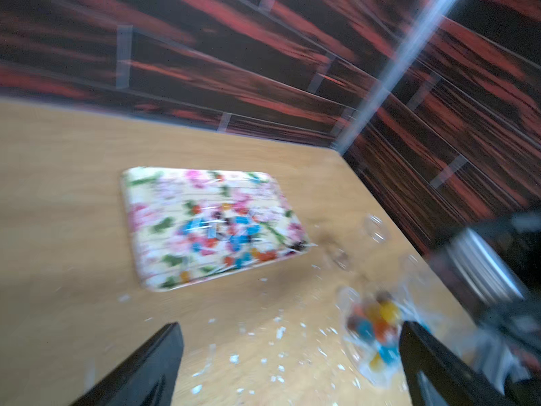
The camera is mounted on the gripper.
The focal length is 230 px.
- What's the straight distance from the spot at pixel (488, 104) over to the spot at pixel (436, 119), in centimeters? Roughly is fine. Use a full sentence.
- The segment joining the spot at pixel (488, 104) and the spot at pixel (436, 119) has a length of 12 cm.
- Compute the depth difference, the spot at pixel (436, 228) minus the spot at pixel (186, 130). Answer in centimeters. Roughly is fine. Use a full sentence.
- The difference in camera distance, the spot at pixel (436, 228) minus the spot at pixel (186, 130), is 14 cm.
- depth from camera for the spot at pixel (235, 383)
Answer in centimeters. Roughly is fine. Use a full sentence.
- Along the camera's viewing axis, the spot at pixel (235, 383) is 27 cm out.
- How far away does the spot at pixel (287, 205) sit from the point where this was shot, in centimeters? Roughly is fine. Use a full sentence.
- In camera coordinates, the spot at pixel (287, 205) has a depth of 52 cm.
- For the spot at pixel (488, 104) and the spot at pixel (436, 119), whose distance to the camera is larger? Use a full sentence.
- As for the spot at pixel (488, 104) and the spot at pixel (436, 119), the farther away is the spot at pixel (436, 119).
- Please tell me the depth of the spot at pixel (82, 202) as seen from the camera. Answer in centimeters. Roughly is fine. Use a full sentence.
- Looking through the camera, the spot at pixel (82, 202) is about 33 cm away.
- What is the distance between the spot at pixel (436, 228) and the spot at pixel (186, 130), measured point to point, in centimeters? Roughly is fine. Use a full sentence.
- As the crow flies, the spot at pixel (436, 228) to the spot at pixel (186, 130) is 76 cm.
